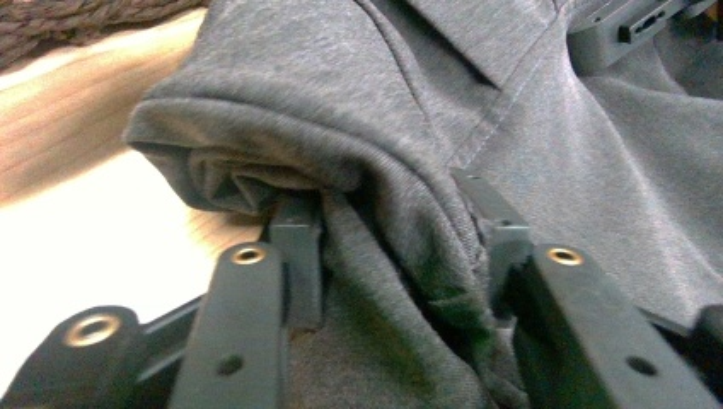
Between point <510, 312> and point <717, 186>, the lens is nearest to point <510, 312>.
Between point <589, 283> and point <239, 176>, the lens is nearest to point <589, 283>.
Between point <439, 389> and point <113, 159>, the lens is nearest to point <439, 389>.
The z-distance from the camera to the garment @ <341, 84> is 7.6 centimetres.
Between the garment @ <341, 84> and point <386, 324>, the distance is 5.0 centimetres.
